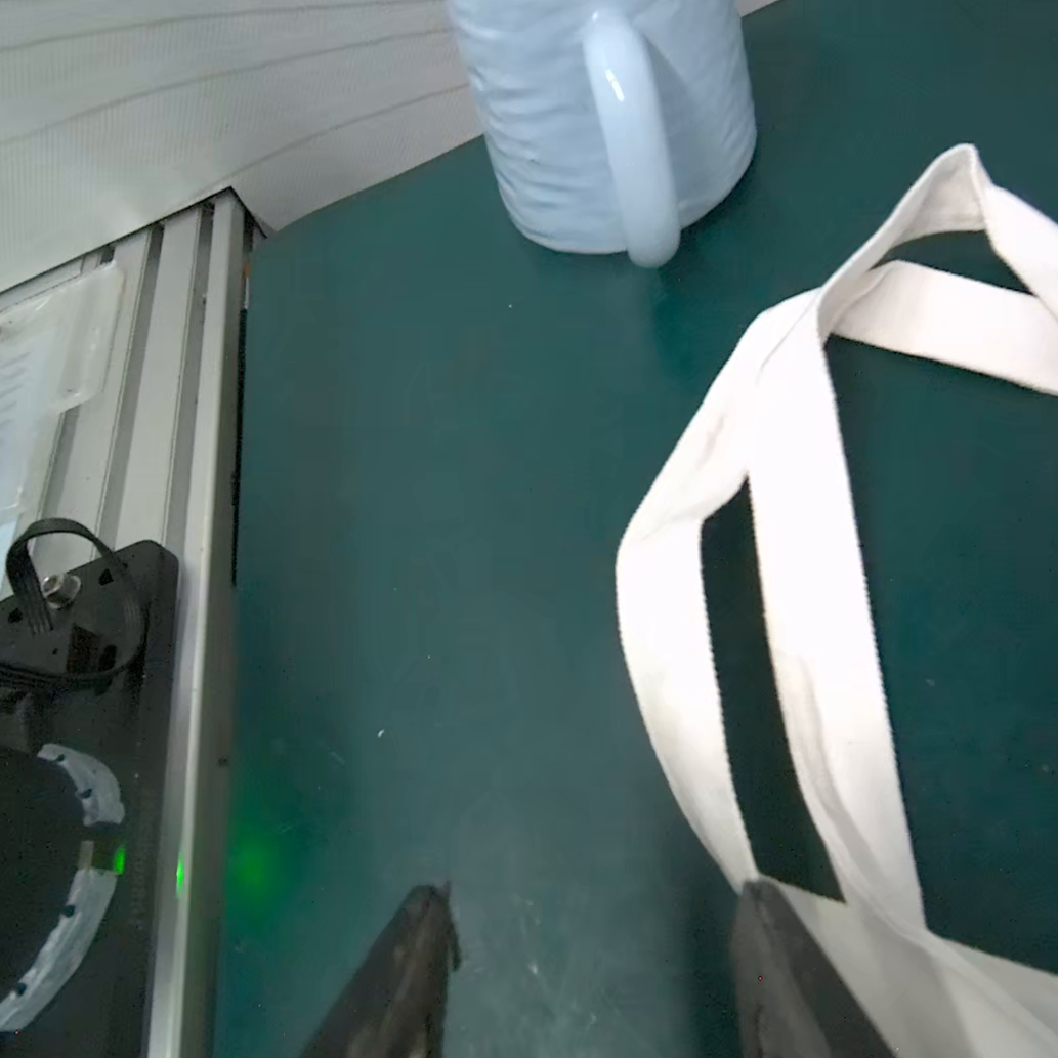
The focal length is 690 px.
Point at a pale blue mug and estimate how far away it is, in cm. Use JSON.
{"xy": [594, 22], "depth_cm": 19.2}
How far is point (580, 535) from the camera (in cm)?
20.9
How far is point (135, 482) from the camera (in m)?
0.28
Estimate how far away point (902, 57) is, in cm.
28.3
